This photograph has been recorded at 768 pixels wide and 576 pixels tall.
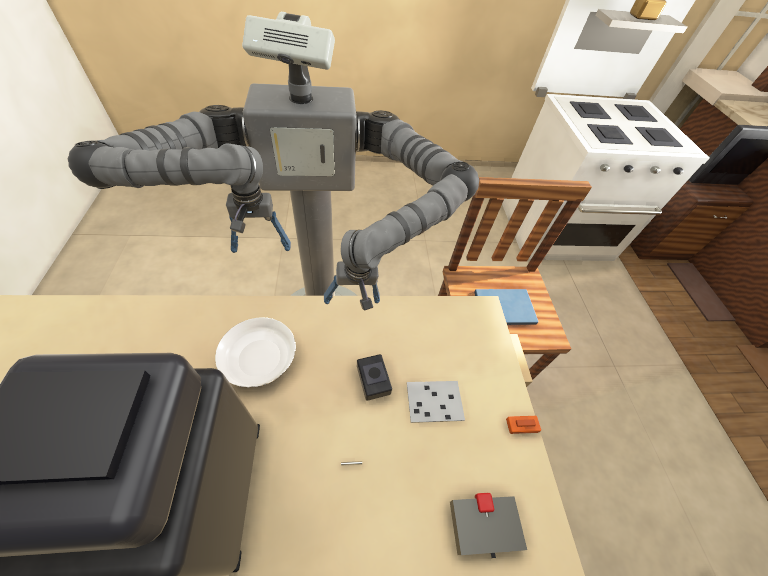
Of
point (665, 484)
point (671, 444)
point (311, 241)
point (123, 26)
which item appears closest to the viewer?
point (311, 241)

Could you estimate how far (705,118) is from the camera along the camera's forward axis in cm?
255.5

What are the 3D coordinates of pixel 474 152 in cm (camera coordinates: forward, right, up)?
(311.4, 79.4, 118.9)

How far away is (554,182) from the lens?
1417 mm

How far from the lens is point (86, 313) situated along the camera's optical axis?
3.743ft

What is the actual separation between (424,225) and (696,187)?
8.148ft

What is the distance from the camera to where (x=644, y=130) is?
6.718 feet

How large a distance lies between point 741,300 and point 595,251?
3.063 feet

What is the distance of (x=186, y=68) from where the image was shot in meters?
2.46

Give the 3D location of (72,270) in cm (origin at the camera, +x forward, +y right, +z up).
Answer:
(215.8, -189.5, 10.6)

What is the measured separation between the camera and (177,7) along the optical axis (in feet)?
7.18

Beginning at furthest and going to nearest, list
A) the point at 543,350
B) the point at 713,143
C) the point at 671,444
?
the point at 713,143
the point at 671,444
the point at 543,350

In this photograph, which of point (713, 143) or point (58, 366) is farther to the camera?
point (713, 143)

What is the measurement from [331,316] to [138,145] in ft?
2.30

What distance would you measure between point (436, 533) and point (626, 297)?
7.333ft

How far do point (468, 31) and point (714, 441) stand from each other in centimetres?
283.2

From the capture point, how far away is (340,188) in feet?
3.94

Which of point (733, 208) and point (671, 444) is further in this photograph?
point (733, 208)

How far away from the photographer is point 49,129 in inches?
84.63

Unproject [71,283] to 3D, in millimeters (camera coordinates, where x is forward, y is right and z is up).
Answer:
(2102, -1852, 27)

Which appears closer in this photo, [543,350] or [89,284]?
[543,350]

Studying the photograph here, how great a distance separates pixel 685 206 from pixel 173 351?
9.634 ft

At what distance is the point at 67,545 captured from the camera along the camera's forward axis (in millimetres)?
424
